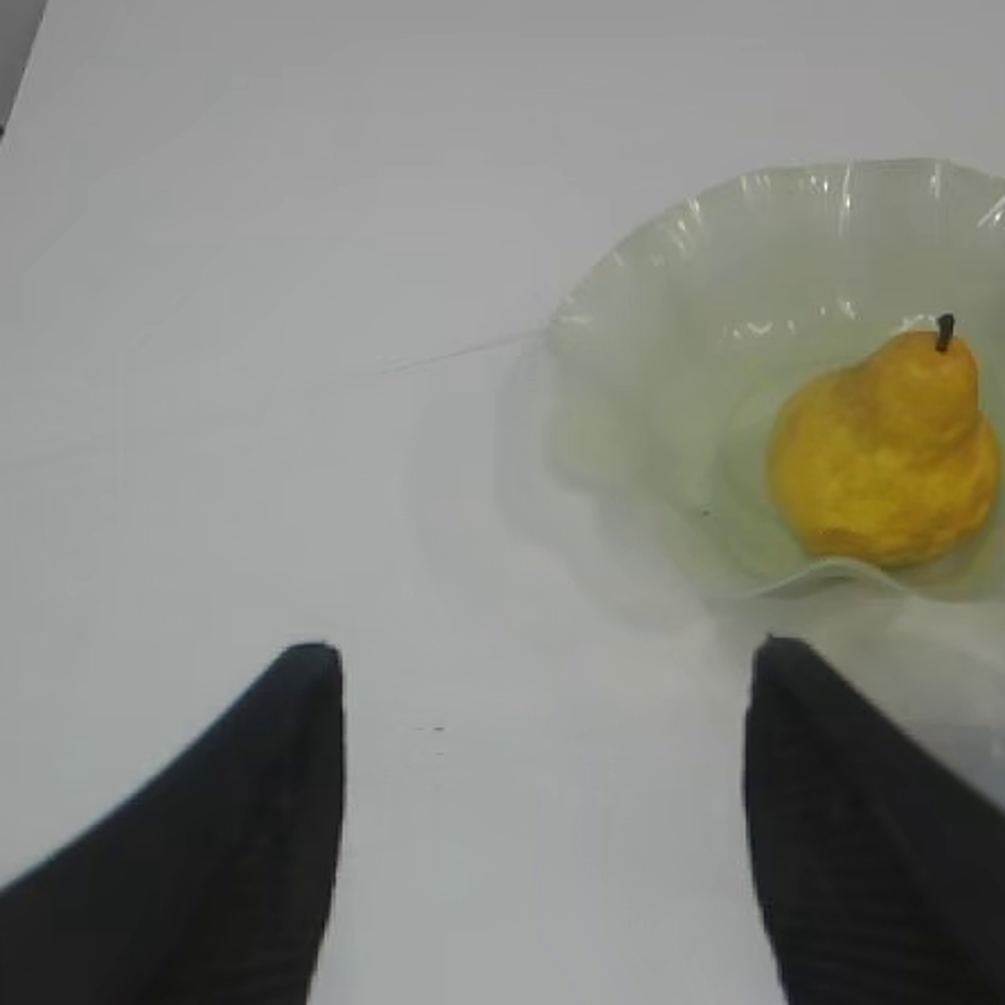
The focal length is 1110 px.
Is the yellow pear @ (884, 474) small enough across to fit a 1 inch opening? True or false?
Answer:
false
How far do you reckon the pale green plate @ (774, 278) is from the yellow pear @ (884, 474)?
Answer:
~5.7 inches
Looking at this photo, what's the depth of the pale green plate @ (774, 278)?
Answer:
~18.5 inches
So how far away from us is the yellow pear @ (884, 474) in this picture?
Answer:
~13.7 inches
